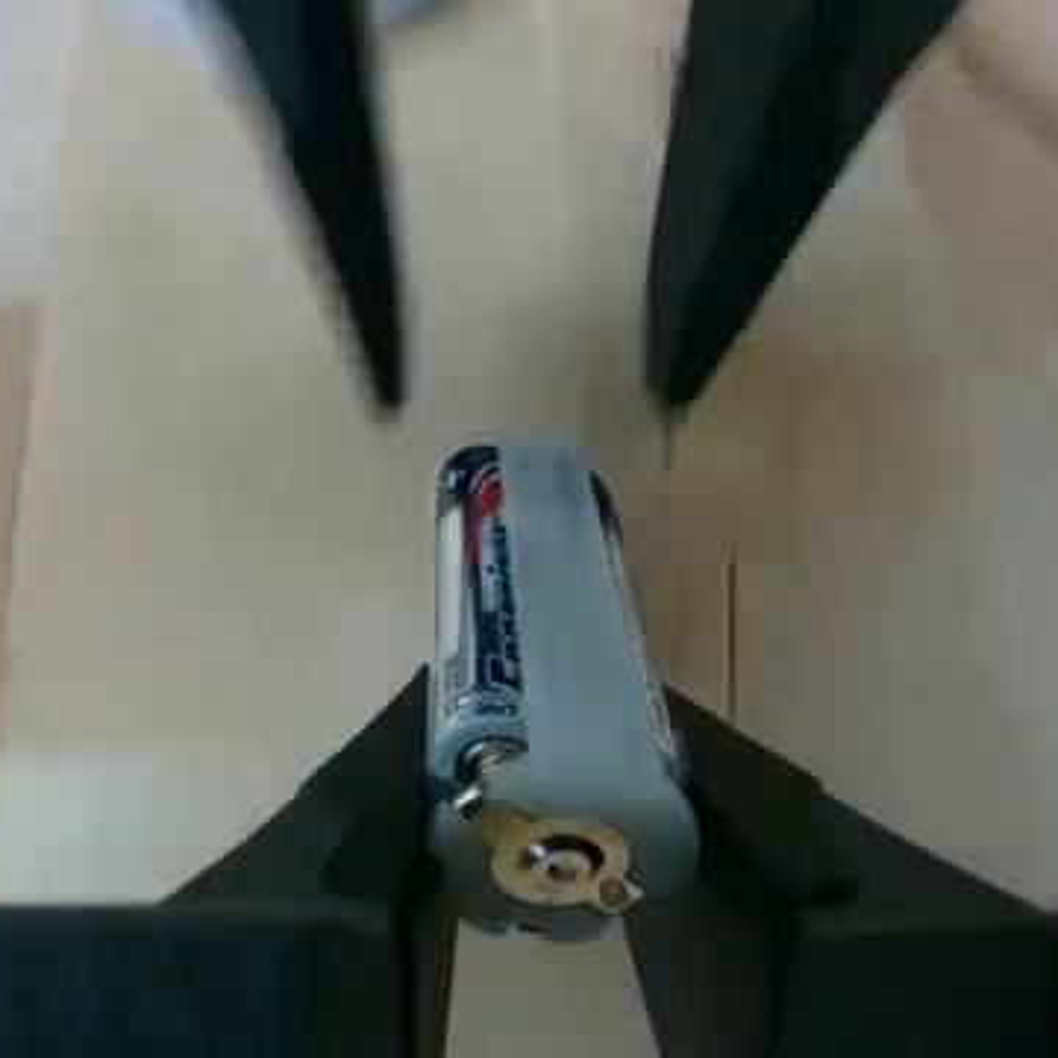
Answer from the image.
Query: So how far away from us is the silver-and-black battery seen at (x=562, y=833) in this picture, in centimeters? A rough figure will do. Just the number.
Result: 7
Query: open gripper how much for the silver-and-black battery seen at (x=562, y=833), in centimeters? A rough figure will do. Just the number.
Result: 2
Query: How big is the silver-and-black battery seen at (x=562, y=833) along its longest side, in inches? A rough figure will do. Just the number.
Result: 2
